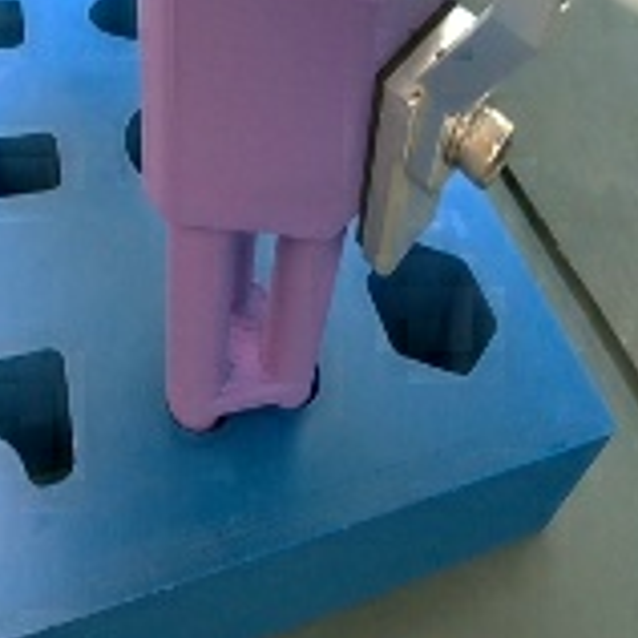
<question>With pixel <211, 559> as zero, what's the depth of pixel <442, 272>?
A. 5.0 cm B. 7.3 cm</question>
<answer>B</answer>
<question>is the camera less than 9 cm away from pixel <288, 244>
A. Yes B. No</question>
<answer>B</answer>
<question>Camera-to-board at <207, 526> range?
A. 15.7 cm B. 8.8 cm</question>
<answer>A</answer>
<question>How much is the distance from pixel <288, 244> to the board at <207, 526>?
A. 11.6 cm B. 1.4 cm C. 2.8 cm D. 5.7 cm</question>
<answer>D</answer>
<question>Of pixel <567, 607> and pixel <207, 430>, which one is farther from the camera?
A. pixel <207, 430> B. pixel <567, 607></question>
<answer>B</answer>
